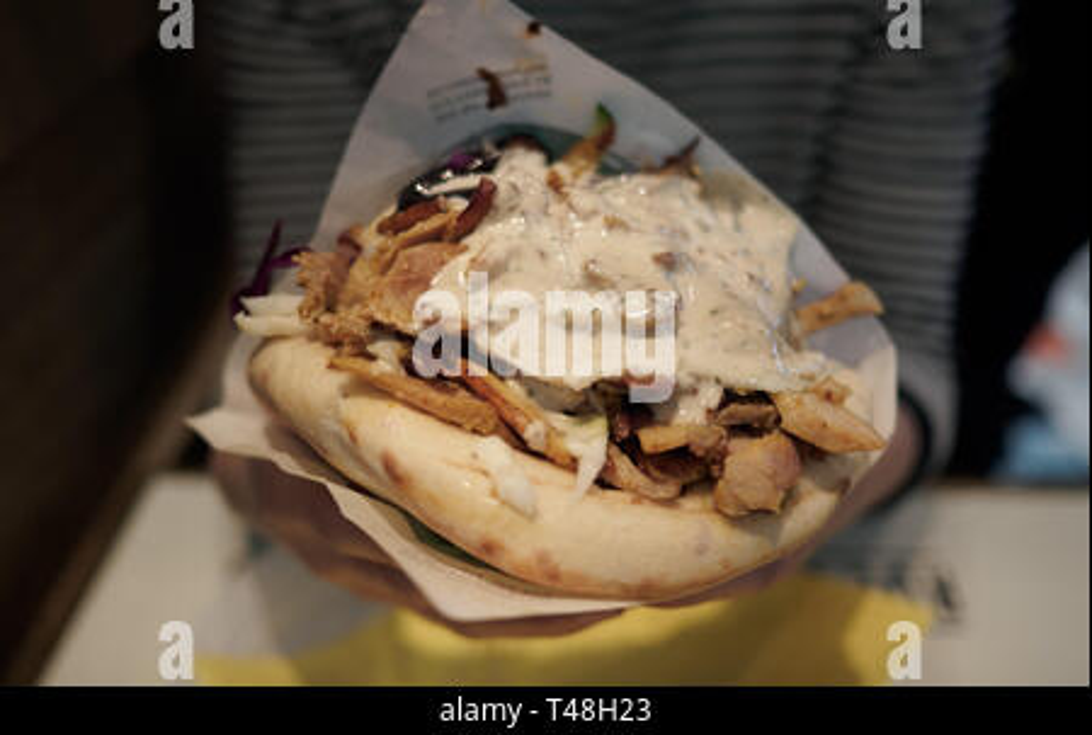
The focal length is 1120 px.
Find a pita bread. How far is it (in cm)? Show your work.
Position in the image: (561, 517)
Edges: (256, 386), (794, 547)
Size in the image = √((794 − 256)² + (547 − 386)²) = 562 px
Physical size ≈ 17.0 cm
Depth = focal length × physical size ÷ size in the image = 1120 × 17.0 ÷ 562 = 33.9 cm
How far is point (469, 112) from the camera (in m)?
0.391
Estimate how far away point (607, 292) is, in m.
0.348
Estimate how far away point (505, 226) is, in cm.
35.7
